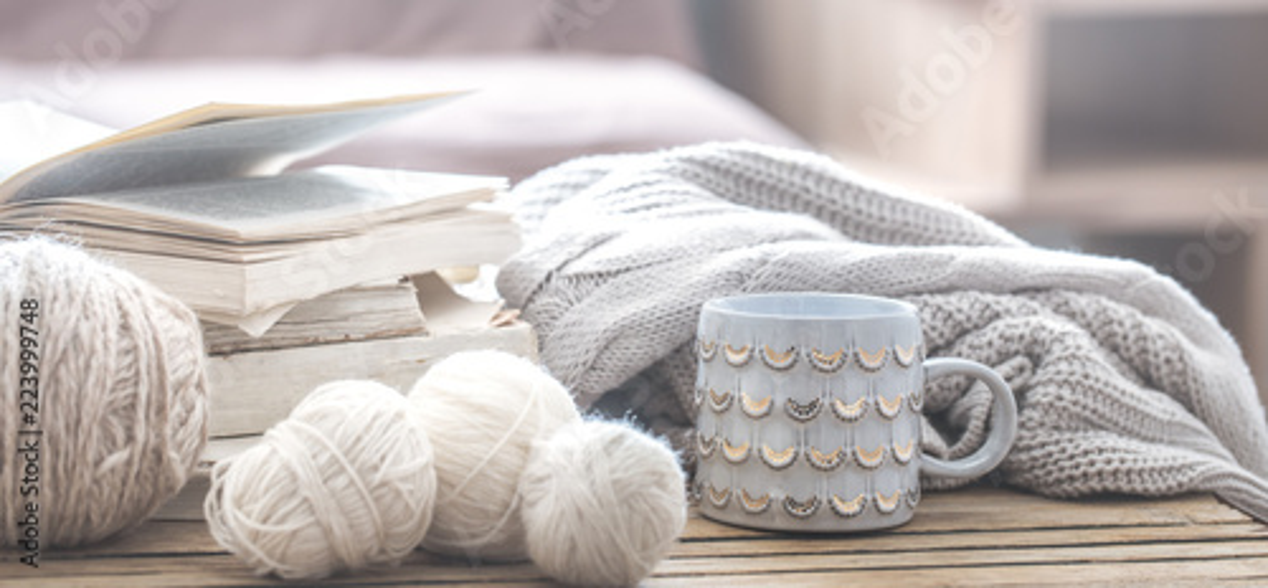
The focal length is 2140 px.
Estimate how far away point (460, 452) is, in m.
0.758
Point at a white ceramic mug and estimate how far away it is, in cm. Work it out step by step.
Pixel: (822, 411)
Opposite edges: (696, 401), (1015, 427)
Size in the image = √((1015 − 696)² + (427 − 401)²) = 320 px
Actual size ≈ 12.1 cm
Depth = focal length × actual size / size in the image = 2140 × 12.1 / 320 = 80.9 cm
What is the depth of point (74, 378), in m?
0.733
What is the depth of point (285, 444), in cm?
73.3
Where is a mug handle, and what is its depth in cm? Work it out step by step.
Pixel: (997, 421)
Opposite edges: (975, 475), (977, 363)
Size in the image = √((977 − 975)² + (475 − 363)²) = 112 px
Actual size ≈ 4.4 cm
Depth = focal length × actual size / size in the image = 2140 × 4.4 / 112 = 84.1 cm
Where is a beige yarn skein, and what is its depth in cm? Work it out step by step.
Pixel: (328, 485)
Opposite edges: (216, 541), (427, 437)
Size in the image = √((427 − 216)² + (541 − 437)²) = 235 px
Actual size ≈ 8.0 cm
Depth = focal length × actual size / size in the image = 2140 × 8.0 / 235 = 72.9 cm
